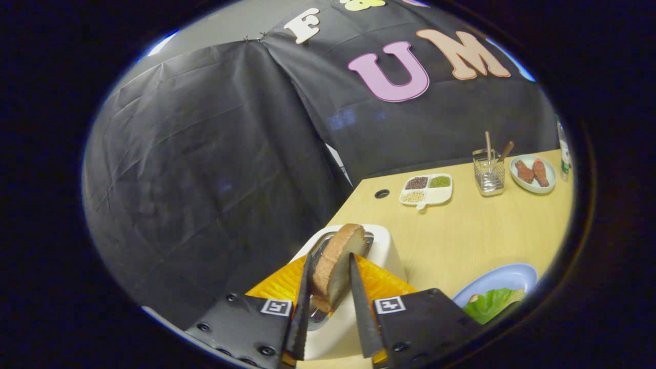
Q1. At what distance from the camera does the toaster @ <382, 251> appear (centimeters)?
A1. 15.3cm.

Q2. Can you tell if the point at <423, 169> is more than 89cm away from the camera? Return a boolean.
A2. False

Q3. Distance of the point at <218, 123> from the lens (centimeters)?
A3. 47.8cm.

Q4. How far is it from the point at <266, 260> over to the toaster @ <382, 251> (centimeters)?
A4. 57.6cm.

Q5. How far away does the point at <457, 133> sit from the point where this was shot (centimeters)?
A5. 51.2cm.

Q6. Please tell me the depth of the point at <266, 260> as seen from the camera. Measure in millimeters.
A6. 574mm.

